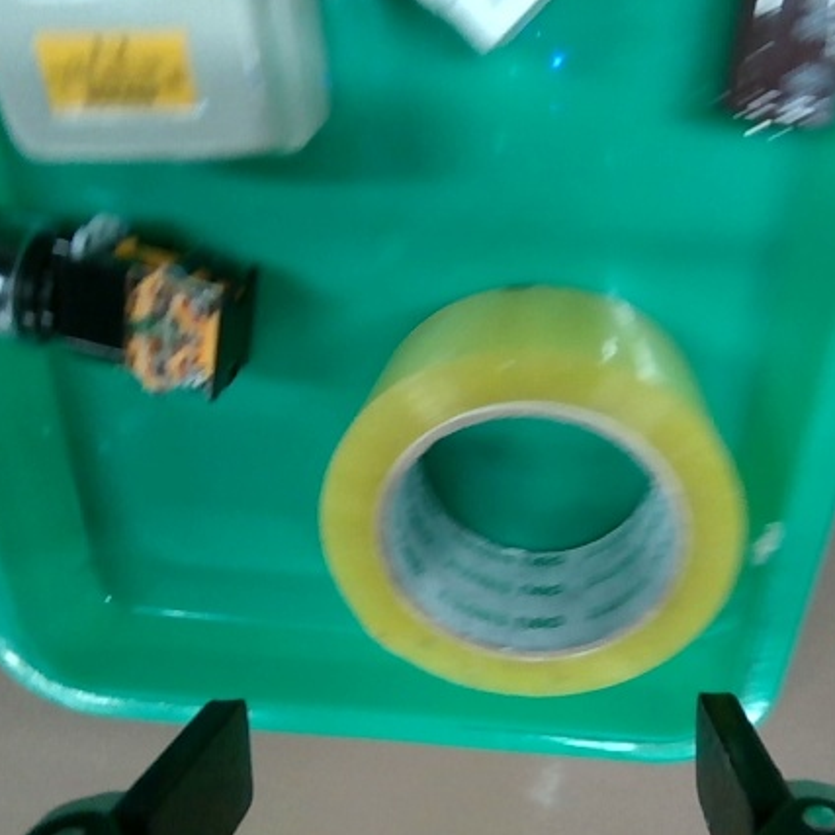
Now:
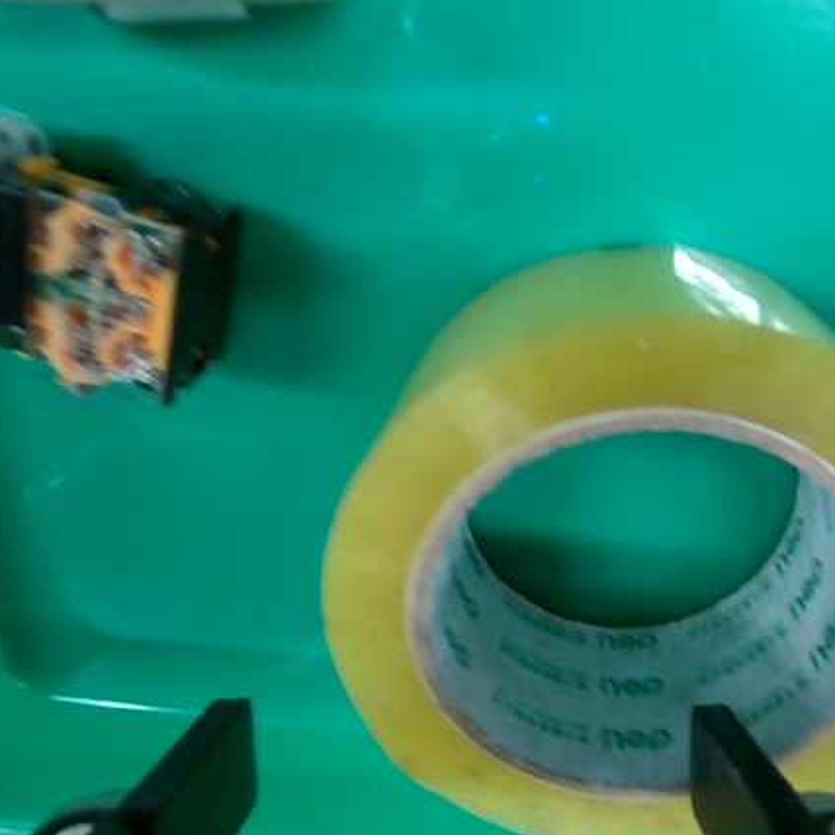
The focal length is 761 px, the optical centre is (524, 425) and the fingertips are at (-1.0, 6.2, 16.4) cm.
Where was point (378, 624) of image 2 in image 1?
[355, 543]
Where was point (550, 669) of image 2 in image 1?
[484, 579]
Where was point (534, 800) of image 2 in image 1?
[467, 661]
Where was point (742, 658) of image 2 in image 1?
[615, 569]
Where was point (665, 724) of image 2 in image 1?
[560, 614]
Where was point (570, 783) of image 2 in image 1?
[490, 647]
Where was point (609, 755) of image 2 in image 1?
[519, 632]
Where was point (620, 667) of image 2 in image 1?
[535, 579]
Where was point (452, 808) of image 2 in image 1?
[411, 668]
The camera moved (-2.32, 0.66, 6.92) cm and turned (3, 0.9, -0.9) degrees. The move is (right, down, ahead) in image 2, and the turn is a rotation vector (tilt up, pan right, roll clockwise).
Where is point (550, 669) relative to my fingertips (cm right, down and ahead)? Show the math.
Same point in image 1: (484, 579)
Lens distortion: small
Corrected for the turn = (484, 579) rotated by (-3, -0.9, 0.9) degrees = (469, 620)
Shift in x = 469 - 550 = -81 px
Pixels from centre = 469 - 524 = -55 px
Depth = (focal length · move right - pixels from centre · move ahead) / shift = (761 · (-2.32) - (-55) · 6.92) / (-81) = (-1765.52 - (-380.6)) / (-81) = -1384.92 / (-81) = 17.1 cm
Right of the camera = (x - centre x) · depth / focal length = (550 - 524) · 17.1 / 761 = 0.6 cm
Down from the camera = (y - centre y) · depth / focal length = (669 - 425) · 17.1 / 761 = 5.5 cm
From the fingertips = (right, down, depth) - fingertips = (0.6, 5.5, 17.1) - (-1.0, 6.2, 16.4) = (1.6, -0.7, 0.7) cm
Would closing now pinch that exact spot? maybe
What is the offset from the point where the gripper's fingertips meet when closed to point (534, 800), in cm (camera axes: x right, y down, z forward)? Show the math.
Same point in image 1: (467, 661)
Lens distortion: small
Corrected for the turn = (467, 661) rotated by (-3, -0.9, 0.9) degrees = (450, 705)
Shift in y = 705 - 800 = -95 px
Pixels from centre = 705 - 425 = 280 px
Depth = (focal length · move down - pixels from centre · move ahead) / shift = (761 · 0.66 - 280 · 6.92) / (-95) = (502.26 - 1937.6) / (-95) = -1435.34 / (-95) = 15.1 cm
Right of the camera = (x - centre x) · depth / focal length = (534 - 524) · 15.1 / 761 = 0.2 cm
Down from the camera = (y - centre y) · depth / focal length = (800 - 425) · 15.1 / 761 = 7.4 cm
From the fingertips = (right, down, depth) - fingertips = (0.2, 7.4, 15.1) - (-1.0, 6.2, 16.4) = (1.2, 1.2, -1.3) cm
Would closing now pinch that exact spot? maybe
